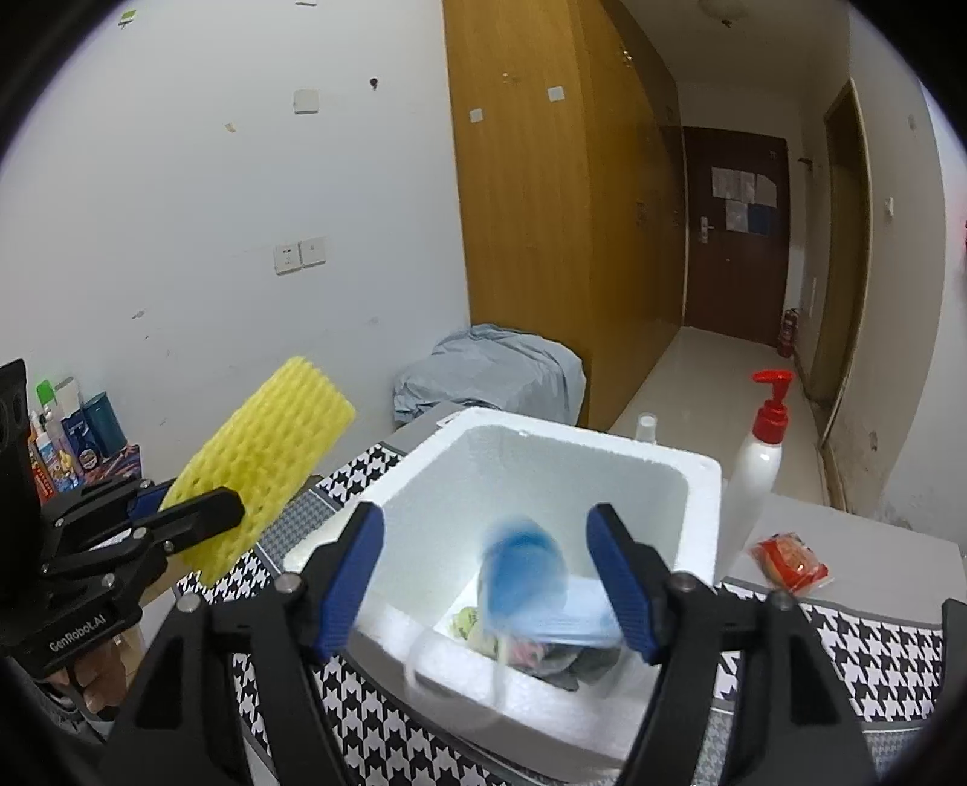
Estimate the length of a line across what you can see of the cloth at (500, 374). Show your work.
Real span: about 69.5 cm
Edge pixels: (401, 373), (584, 375)
Apparent span = sqrt((584 - 401)^2 + (375 - 373)^2) = 183 px
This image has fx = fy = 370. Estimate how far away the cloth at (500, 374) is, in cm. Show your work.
Depth = focal length * real span / apparent span = 370 * 69.5 / 183 = 140.5 cm
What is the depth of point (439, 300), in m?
1.481
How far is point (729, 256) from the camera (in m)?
2.694
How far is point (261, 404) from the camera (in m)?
0.134
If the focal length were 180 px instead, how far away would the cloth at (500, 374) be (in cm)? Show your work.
Depth = focal length * real span / apparent span = 180 * 69.5 / 183 = 68.4 cm
